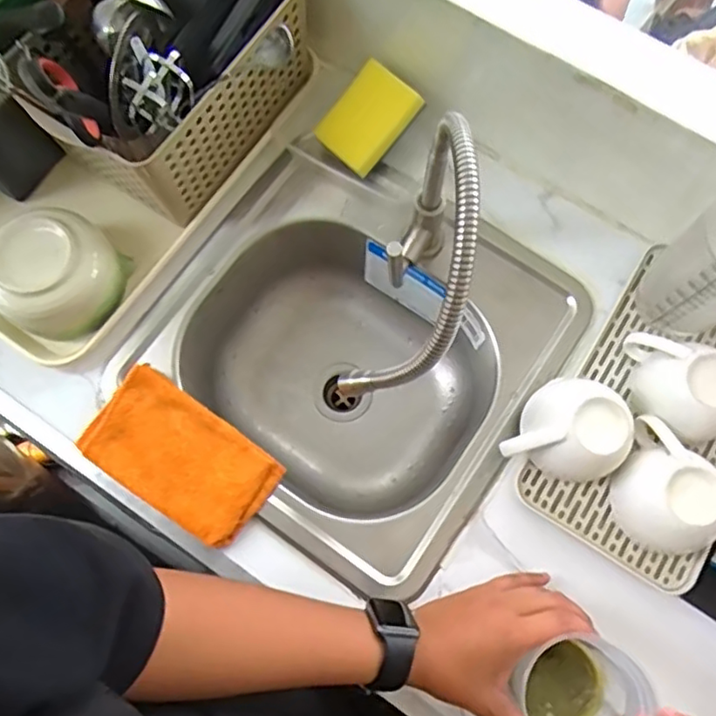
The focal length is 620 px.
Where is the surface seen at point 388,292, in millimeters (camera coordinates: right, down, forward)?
(36, -77, 725)

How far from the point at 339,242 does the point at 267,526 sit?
31.8 centimetres

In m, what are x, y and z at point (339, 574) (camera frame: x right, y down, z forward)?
(-0.017, 0.197, 0.568)

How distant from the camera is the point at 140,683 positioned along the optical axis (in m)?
0.37

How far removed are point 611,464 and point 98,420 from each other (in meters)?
0.46

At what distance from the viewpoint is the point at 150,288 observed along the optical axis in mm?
620

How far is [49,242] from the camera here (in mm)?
552

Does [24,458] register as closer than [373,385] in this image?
No

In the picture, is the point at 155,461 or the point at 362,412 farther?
the point at 362,412

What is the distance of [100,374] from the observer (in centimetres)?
61.1

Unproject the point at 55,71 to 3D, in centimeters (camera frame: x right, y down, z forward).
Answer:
(-24.1, -22.8, 49.3)

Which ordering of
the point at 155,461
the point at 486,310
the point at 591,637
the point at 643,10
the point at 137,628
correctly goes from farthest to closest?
the point at 643,10 > the point at 486,310 > the point at 155,461 > the point at 591,637 > the point at 137,628

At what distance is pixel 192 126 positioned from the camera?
54.4 centimetres

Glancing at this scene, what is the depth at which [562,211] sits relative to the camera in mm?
647

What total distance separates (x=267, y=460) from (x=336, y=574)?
4.77 inches

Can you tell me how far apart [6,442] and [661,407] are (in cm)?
114.9

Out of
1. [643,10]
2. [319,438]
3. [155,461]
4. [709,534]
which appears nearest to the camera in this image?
[709,534]

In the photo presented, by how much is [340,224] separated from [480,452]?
28.4 cm

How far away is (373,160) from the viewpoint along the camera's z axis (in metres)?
0.64

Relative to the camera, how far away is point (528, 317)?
0.64m

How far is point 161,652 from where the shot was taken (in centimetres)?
37.1

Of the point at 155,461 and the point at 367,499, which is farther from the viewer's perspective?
the point at 367,499

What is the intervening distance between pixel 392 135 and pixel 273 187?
0.450 ft
